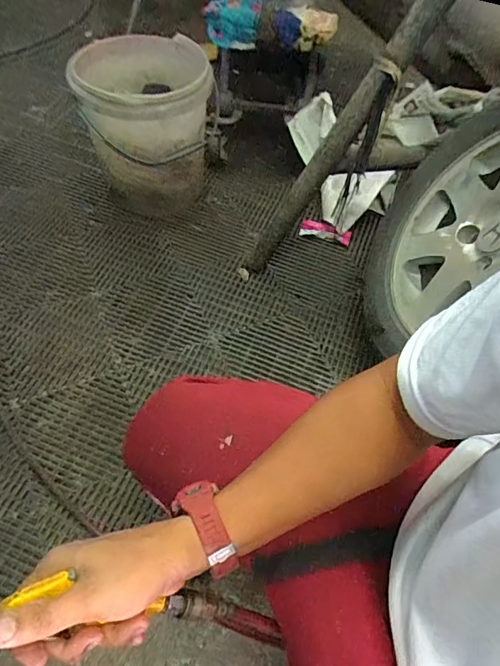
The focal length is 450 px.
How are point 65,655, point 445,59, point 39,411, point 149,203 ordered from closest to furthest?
1. point 65,655
2. point 39,411
3. point 149,203
4. point 445,59

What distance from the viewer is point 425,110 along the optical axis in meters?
1.078

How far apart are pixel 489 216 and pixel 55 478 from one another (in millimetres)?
854

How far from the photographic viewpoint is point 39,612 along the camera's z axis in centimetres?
29.7

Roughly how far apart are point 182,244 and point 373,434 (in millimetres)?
806

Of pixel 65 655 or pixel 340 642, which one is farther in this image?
pixel 340 642

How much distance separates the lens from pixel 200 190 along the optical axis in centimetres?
113.4

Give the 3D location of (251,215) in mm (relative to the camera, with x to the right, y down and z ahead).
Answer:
(3, -308, 1171)

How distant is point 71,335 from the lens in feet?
3.046

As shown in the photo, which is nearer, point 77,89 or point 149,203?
point 77,89

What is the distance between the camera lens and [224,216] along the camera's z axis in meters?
1.144

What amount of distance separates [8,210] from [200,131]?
0.520m

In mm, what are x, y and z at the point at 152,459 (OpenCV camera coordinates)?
(-111, 144, 507)

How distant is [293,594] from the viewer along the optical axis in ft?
1.398

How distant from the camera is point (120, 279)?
1.012m

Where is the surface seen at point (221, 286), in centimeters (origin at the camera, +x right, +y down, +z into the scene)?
(-6.6, -10.7, 102.5)

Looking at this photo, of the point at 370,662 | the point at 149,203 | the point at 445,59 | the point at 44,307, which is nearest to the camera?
the point at 370,662

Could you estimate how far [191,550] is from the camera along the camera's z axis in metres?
0.346

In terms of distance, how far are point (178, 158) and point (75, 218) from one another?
0.310 meters

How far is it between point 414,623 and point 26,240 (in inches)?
42.16

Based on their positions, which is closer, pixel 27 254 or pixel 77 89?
pixel 77 89

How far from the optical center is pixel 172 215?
3.591 ft

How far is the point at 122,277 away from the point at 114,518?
0.516 m
